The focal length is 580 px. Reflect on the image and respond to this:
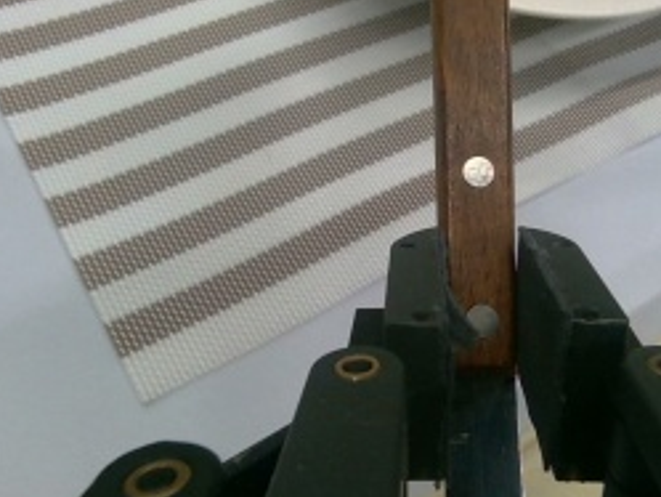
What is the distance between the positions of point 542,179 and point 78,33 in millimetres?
170

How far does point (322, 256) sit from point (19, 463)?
9.7 cm

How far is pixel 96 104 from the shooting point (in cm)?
20.6

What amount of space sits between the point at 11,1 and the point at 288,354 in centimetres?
16.0

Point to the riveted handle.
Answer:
[471,123]

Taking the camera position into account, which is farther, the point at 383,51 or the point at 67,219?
the point at 383,51

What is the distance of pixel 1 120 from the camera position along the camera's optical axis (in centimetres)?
20.3

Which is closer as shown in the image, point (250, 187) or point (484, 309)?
point (484, 309)

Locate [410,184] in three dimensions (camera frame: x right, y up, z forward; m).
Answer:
(0.027, 0.022, 0.195)

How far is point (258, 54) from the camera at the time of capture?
215mm

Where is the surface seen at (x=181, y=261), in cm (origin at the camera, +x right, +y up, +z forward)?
(-4.4, -0.4, 18.4)

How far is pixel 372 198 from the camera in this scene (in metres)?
0.193

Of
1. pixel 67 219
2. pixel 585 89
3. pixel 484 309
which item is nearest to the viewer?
pixel 484 309

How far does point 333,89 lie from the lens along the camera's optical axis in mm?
210

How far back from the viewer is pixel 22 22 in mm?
219

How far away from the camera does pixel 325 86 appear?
210 millimetres

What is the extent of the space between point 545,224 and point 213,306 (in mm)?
112

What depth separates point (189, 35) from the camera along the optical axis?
0.716 ft
